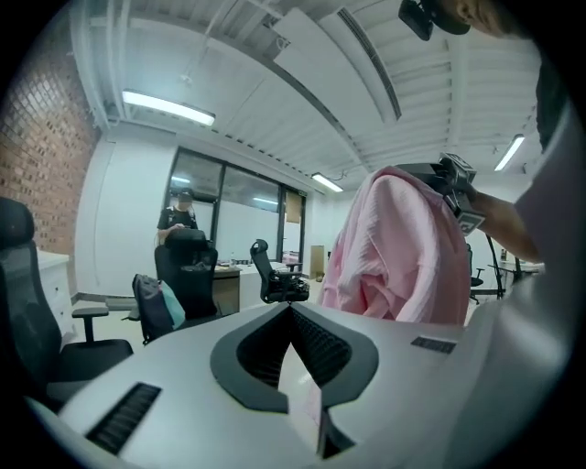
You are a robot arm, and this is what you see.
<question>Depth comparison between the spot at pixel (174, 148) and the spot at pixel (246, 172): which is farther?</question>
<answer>The spot at pixel (246, 172)</answer>
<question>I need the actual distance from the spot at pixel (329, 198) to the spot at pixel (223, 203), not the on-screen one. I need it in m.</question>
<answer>Approx. 3.40 m</answer>
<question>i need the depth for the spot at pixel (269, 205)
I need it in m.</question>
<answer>Approx. 3.44 m</answer>
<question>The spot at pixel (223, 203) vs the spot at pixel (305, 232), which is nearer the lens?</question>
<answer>The spot at pixel (223, 203)</answer>
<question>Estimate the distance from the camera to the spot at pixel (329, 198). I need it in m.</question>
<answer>Approx. 4.61 m</answer>
